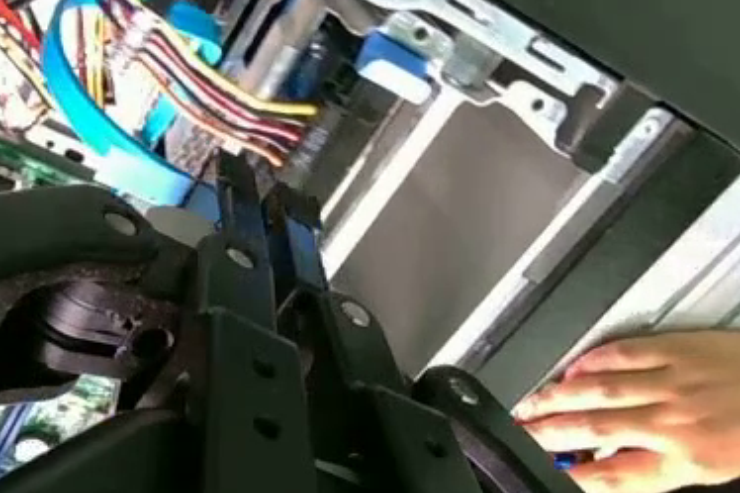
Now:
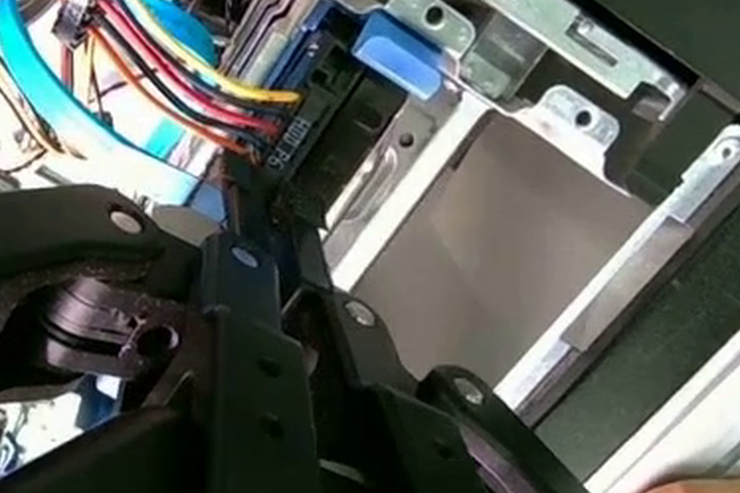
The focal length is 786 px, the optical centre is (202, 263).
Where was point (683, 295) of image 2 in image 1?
[616, 240]
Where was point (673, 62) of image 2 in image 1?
[607, 68]
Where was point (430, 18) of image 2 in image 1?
[417, 36]
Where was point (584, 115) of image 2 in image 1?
[539, 102]
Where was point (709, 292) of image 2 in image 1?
[634, 235]
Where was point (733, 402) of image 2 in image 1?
[660, 271]
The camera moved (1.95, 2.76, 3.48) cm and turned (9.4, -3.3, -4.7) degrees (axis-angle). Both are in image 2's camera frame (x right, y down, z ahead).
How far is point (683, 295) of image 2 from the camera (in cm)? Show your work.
Match in image 1: (616, 240)
Lens distortion: small
With the camera's turn undone = (616, 240) rotated by (-9.4, 3.3, 4.7) degrees = (677, 409)
Shift in y = 409 - 295 = 114 px
Pixels from centre = 409 - 263 = 146 px
Depth = (focal length * move down - pixels from centre * move ahead) / shift = (786 * 2.76 - 146 * 3.48) / 114 = (2169.36 - 508.08) / 114 = 1661.28 / 114 = 14.6 cm
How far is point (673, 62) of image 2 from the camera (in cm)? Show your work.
Match in image 1: (607, 68)
Lens distortion: small
With the camera's turn undone = (607, 68) rotated by (-9.4, 3.3, 4.7) degrees = (665, 232)
Shift in y = 232 - 62 = 170 px
Pixels from centre = 232 - 263 = -31 px
Depth = (focal length * move down - pixels from centre * move ahead) / shift = (786 * 2.76 - (-31) * 3.48) / 170 = (2169.36 - (-107.88)) / 170 = 2277.24 / 170 = 13.4 cm
